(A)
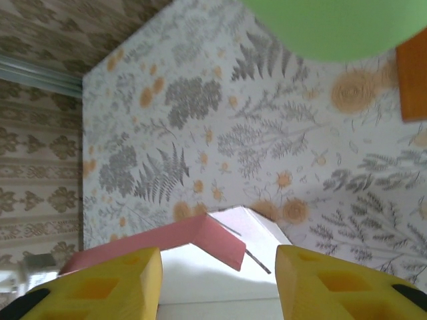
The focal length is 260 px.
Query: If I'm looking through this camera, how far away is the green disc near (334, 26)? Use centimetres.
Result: 9.6 cm
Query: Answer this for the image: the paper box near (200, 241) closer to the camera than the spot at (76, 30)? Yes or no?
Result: yes
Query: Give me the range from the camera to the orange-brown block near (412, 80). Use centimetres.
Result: 22.2 cm
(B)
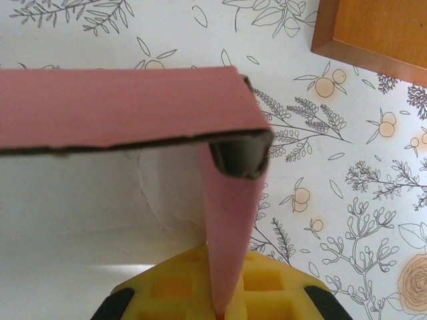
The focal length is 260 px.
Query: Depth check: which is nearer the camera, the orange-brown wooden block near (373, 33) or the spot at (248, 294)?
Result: the spot at (248, 294)
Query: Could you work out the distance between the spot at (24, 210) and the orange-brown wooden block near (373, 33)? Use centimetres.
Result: 18.1 cm
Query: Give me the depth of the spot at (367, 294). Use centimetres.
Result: 15.7 cm
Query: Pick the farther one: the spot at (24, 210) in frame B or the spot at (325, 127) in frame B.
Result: the spot at (325, 127) in frame B
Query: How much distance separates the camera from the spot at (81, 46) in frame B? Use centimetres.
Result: 11.3 cm
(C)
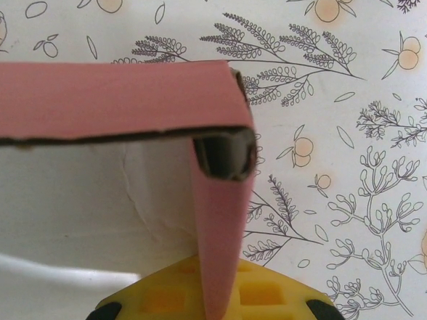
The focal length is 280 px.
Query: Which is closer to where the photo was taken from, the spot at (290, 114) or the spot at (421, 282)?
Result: the spot at (290, 114)
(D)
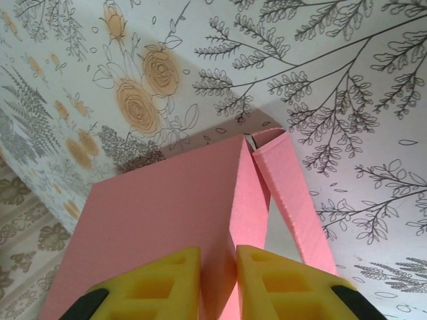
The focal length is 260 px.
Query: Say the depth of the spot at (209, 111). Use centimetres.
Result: 14.6 cm
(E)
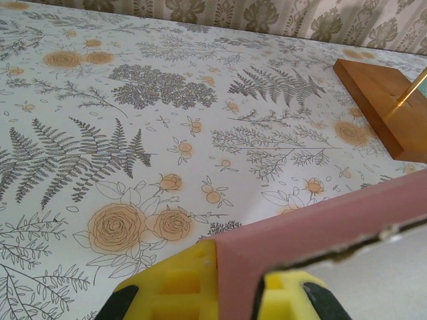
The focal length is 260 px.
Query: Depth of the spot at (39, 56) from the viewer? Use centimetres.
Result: 30.7 cm
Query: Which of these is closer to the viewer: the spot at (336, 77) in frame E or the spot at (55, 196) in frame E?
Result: the spot at (55, 196) in frame E
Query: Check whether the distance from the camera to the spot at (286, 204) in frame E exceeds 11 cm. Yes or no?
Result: yes
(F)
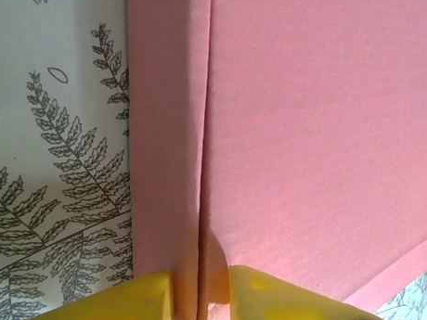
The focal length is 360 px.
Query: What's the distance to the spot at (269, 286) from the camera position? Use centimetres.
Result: 7.9 cm
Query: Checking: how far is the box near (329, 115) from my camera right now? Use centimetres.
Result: 10.9 cm
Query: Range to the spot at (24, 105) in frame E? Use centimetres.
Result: 25.2 cm
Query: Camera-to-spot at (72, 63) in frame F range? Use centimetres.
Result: 8.3 cm
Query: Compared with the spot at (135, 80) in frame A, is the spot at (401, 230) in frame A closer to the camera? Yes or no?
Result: yes
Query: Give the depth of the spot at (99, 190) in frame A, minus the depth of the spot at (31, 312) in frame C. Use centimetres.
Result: 48.0 cm
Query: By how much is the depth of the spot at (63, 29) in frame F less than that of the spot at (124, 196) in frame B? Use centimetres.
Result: 3.9 cm
